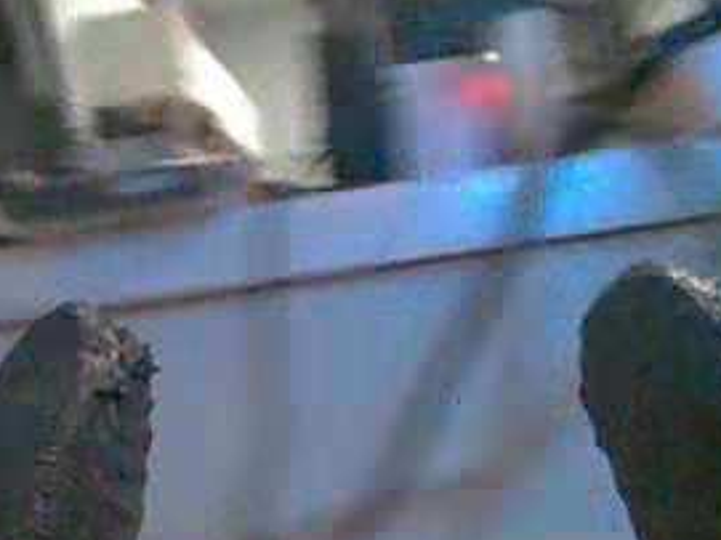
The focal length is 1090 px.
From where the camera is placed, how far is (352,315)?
1.587ft

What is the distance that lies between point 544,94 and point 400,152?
0.084 m

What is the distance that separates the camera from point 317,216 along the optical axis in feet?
1.559

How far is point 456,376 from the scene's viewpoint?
1.570 feet

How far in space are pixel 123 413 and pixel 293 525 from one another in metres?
0.407

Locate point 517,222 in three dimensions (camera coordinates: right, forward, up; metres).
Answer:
(0.067, 0.471, 0.020)

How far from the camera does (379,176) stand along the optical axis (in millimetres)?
541

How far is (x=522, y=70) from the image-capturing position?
1.628ft

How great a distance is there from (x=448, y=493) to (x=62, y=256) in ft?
0.668

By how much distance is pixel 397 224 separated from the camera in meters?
0.472

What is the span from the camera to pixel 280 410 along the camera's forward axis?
0.483 metres

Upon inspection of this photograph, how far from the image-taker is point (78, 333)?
90mm

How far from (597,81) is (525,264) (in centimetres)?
9.3

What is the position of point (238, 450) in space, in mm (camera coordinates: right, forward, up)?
(-56, 484, -82)

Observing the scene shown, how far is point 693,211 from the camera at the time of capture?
0.467 m

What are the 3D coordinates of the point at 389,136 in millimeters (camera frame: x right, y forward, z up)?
(14, 543, 66)
